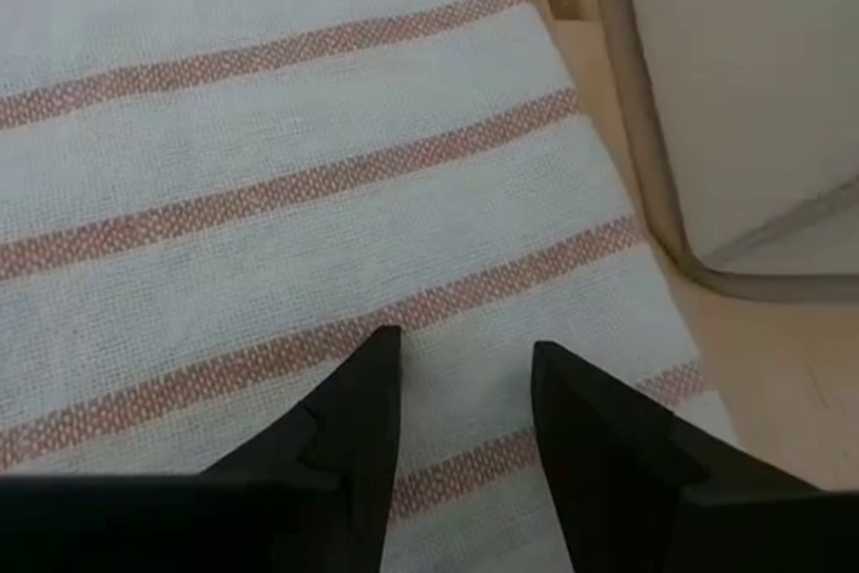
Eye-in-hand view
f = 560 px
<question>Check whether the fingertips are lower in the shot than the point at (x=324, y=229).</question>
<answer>yes</answer>
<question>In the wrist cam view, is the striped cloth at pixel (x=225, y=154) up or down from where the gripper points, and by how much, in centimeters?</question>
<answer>up 4</answer>
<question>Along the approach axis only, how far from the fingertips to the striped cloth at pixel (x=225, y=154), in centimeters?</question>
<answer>2</answer>
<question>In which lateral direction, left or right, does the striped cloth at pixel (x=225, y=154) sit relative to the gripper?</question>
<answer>left</answer>
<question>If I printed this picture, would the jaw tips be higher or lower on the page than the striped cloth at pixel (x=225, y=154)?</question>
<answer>lower</answer>
